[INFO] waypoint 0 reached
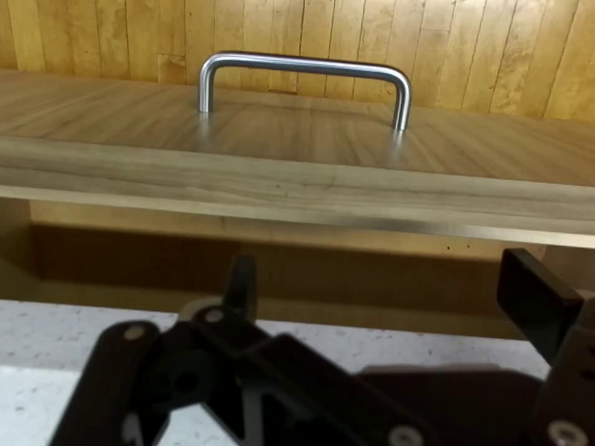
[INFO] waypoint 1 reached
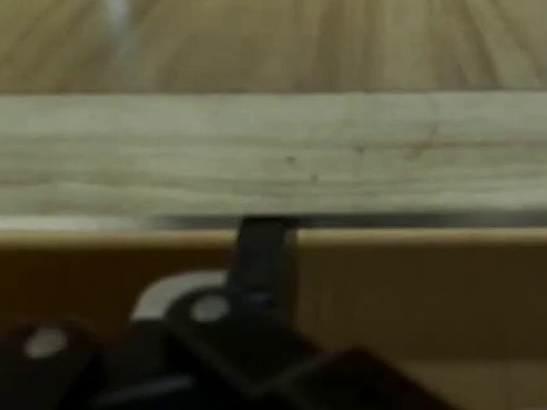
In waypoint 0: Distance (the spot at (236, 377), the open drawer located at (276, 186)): 9.6 cm
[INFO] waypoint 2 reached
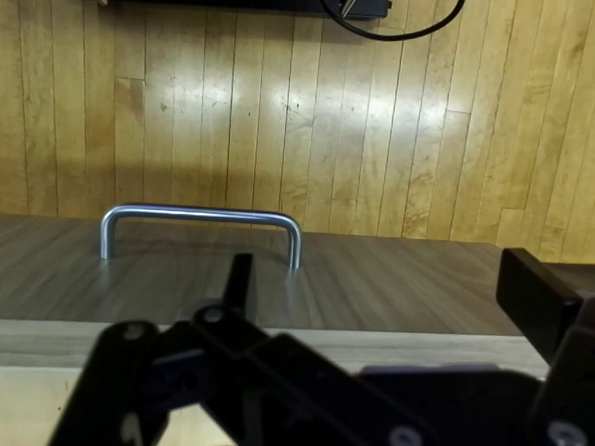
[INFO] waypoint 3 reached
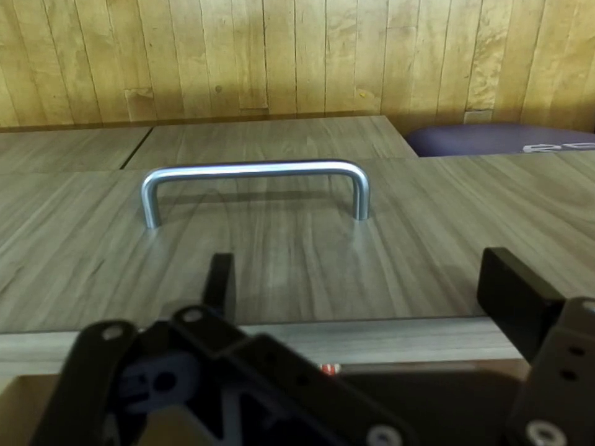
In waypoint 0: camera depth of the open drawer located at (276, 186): 18.1 cm
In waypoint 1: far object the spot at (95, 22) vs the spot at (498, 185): the spot at (95, 22)
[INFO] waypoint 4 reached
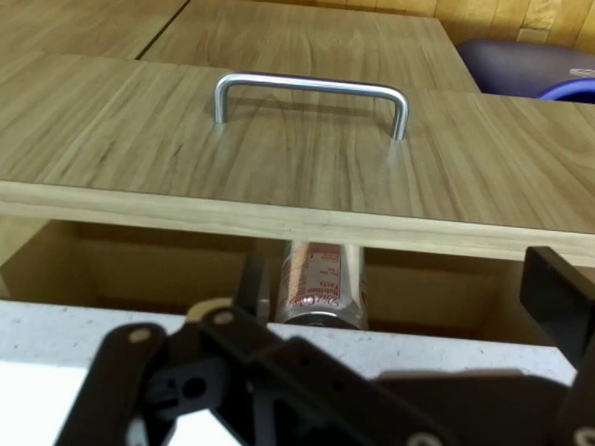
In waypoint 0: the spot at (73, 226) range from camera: 29.8 cm
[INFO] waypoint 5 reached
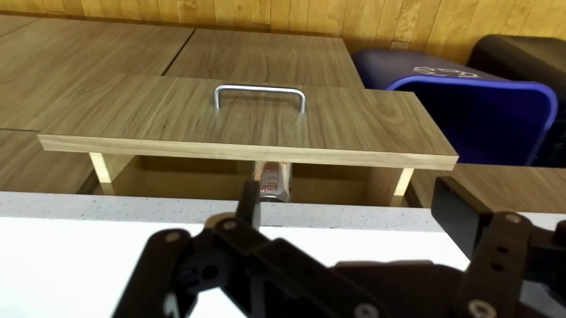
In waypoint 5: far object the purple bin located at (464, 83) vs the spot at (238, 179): the purple bin located at (464, 83)
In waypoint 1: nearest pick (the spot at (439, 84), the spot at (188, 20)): the spot at (439, 84)
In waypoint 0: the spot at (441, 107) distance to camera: 95.4 cm
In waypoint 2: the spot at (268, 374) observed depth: 8.6 cm
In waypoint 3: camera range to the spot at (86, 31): 83.7 cm
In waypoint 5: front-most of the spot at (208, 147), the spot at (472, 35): the spot at (208, 147)
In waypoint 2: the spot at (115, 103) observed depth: 90.7 cm
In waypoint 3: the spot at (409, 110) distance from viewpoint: 94.7 cm
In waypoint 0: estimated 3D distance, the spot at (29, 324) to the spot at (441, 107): 92.7 cm
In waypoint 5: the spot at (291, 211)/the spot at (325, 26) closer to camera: the spot at (291, 211)
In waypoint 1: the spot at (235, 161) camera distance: 14.1 cm
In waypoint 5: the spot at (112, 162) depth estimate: 38.5 cm
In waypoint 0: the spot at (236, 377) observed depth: 9.8 cm
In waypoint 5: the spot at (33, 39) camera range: 79.5 cm
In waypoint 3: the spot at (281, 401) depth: 8.0 cm
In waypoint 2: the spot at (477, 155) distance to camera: 102.6 cm
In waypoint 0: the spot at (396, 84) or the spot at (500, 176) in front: the spot at (500, 176)
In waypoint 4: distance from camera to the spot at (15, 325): 24.0 cm
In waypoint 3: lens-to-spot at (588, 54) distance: 91.7 cm
